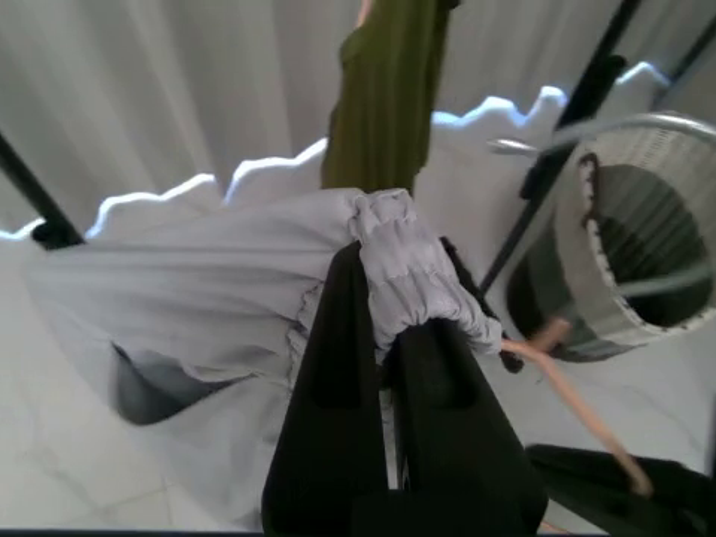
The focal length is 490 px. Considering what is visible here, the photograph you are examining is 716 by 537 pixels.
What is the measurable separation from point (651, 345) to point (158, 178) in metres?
1.428

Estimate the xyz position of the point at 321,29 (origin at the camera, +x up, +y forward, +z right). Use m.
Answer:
(0.588, 1.178, -0.090)

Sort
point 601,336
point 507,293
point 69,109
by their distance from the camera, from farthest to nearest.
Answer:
point 507,293 > point 69,109 > point 601,336

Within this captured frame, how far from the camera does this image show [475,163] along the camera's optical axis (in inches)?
60.88

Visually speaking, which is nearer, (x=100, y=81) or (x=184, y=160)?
(x=100, y=81)

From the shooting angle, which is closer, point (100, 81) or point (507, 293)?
point (100, 81)

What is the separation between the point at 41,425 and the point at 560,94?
184.1cm

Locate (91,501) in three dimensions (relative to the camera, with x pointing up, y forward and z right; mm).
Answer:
(-519, 1029, -591)

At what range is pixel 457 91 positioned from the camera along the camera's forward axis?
1.518 metres

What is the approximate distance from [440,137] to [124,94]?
94.6cm

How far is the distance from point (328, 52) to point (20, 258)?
102.0 centimetres

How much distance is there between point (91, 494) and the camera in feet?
3.404

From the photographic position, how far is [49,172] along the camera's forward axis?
1189 millimetres

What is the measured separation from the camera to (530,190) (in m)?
0.898

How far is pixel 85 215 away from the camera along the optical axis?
1353mm

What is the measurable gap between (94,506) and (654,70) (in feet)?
7.109

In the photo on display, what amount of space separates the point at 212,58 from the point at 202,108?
0.436 feet

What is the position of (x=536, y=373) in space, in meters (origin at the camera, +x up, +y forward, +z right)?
(-0.259, 1.208, 0.437)

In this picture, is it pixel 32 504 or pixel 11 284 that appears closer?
pixel 32 504

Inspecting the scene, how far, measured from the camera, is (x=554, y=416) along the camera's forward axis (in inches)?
46.35

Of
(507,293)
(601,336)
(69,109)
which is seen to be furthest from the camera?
(507,293)

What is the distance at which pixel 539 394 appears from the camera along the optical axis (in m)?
1.201

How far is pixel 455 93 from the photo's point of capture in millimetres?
1522
